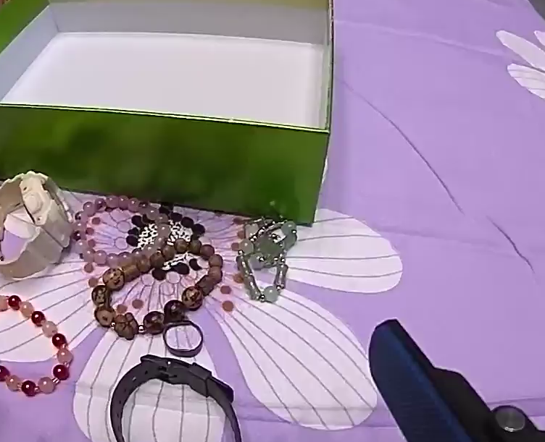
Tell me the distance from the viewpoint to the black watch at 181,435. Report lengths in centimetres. 19.2
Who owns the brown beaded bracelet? I can't tell from the photo who owns the brown beaded bracelet.
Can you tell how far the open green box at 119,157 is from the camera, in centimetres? 24.1
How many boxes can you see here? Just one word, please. One
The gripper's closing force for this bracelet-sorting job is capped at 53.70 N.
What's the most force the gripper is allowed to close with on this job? The gripper's closing force is capped at 53.70 N.
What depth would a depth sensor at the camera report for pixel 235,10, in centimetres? 36.6
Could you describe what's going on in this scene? An open green box with a white interior sits on a purple sheet patterned with large white flowers. In front of it lie beaded bracelets in purple, brown, pale green and red-and-pink, along with a small dark ring, a black wristband and a white wrist piece. A dark blue and black gripper part reaches in from the lower right.
